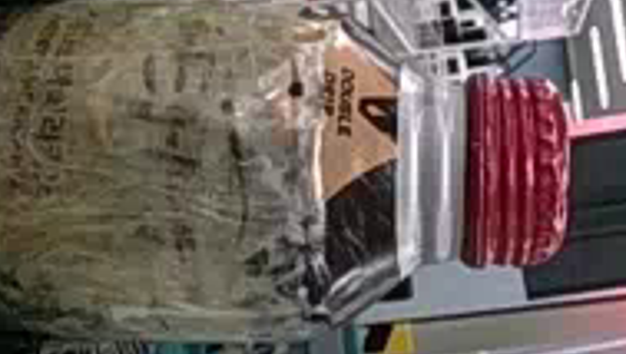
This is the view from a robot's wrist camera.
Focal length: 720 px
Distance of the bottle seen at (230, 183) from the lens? The bottle seen at (230, 183) sits about 12.5 cm away.
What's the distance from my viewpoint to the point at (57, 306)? Roughly 13.9 cm.
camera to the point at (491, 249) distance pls Close to 14.5 cm.
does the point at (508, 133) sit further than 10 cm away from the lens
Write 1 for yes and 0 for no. 1
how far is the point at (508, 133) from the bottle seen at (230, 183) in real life Roughly 5.6 cm.
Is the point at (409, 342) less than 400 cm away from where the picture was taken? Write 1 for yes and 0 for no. 1
